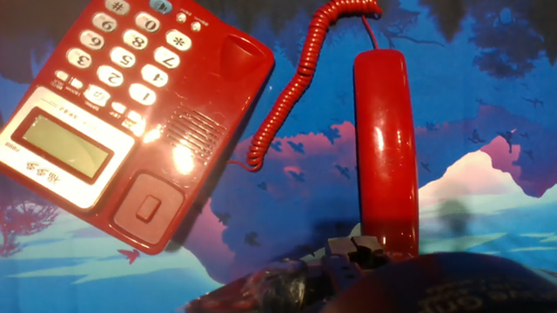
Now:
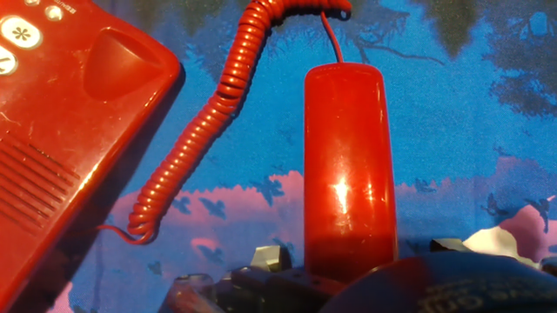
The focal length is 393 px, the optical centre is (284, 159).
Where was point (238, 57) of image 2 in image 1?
[310, 49]
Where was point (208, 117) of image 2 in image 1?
[292, 89]
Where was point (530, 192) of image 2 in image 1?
[500, 127]
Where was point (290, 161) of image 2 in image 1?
[344, 115]
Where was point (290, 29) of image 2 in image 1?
[341, 27]
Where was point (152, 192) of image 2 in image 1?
[261, 137]
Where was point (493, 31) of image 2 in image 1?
[476, 22]
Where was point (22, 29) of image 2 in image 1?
[178, 38]
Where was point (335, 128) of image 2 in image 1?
[377, 92]
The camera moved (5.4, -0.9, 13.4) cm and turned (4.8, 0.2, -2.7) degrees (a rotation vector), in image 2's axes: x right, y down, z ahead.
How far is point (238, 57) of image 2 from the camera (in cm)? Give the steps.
In image 1: (310, 49)
Lens distortion: small
Corrected for the turn = (310, 49) rotated by (-4.8, -0.2, 2.7) degrees = (312, 85)
Shift in x = 312 - 238 = 74 px
Pixels from centre = 312 - 284 = 28 px
Depth = (focal length * move right - pixels from centre * move ahead) / shift = (393 * 5.4 - 28 * 13.4) / 74 = (2122.2 - 375.2) / 74 = 1747 / 74 = 23.6 cm
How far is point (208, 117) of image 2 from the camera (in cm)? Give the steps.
In image 1: (292, 89)
Lens distortion: small
Corrected for the turn = (292, 89) rotated by (-4.8, -0.2, 2.7) degrees = (293, 123)
Shift in x = 293 - 208 = 85 px
Pixels from centre = 293 - 284 = 9 px
Depth = (focal length * move right - pixels from centre * move ahead) / shift = (393 * 5.4 - 9 * 13.4) / 85 = (2122.2 - 120.6) / 85 = 2001.6 / 85 = 23.5 cm
